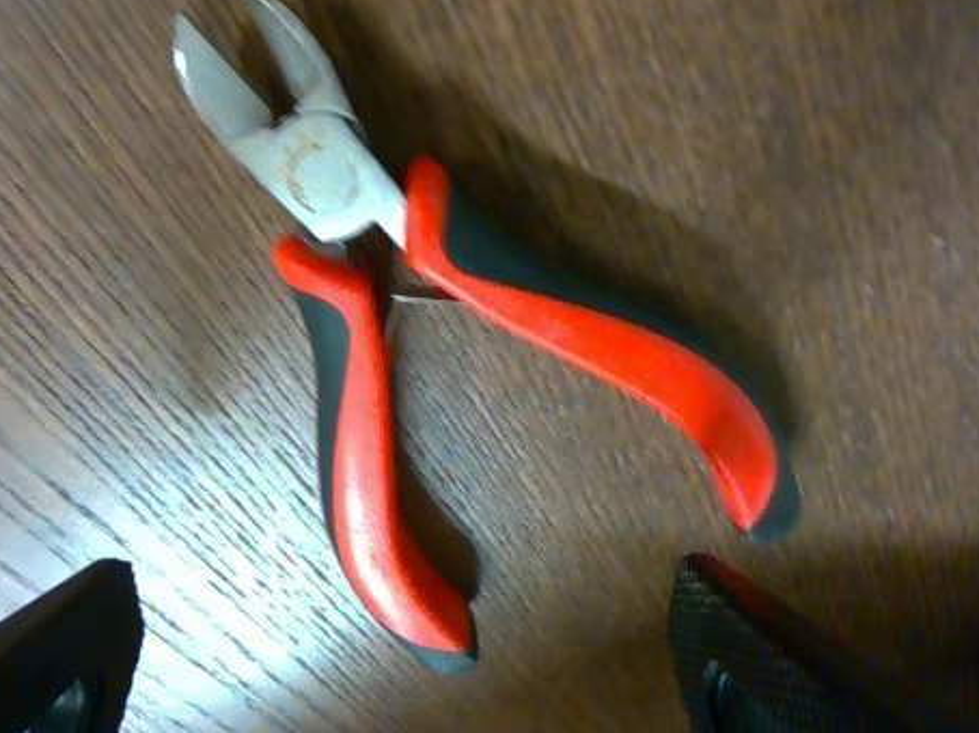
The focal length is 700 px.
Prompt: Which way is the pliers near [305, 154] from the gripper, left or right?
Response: Left for the pliers near [305, 154].

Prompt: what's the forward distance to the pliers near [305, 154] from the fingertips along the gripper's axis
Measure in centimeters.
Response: 1.4 cm forward.

